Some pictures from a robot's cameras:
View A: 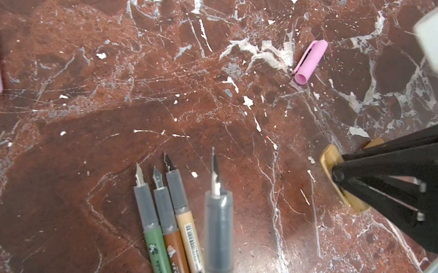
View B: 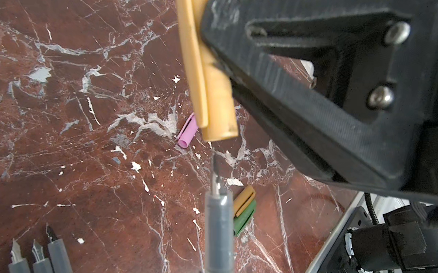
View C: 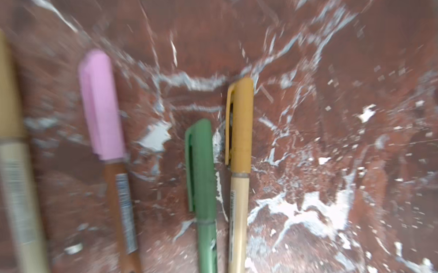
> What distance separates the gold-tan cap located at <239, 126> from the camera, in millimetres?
158 mm
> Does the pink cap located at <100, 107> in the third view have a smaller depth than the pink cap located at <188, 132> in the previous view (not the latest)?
yes
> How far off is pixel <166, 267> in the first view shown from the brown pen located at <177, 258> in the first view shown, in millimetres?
9 mm
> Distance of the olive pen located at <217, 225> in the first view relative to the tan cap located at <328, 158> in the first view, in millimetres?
158 mm
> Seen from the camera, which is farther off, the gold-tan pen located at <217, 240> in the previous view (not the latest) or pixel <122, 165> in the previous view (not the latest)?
pixel <122, 165> in the previous view (not the latest)
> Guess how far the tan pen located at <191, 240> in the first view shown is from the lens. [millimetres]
173 mm
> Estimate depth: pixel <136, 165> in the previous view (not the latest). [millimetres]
264 mm
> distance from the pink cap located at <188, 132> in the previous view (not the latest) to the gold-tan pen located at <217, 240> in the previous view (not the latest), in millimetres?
237 mm
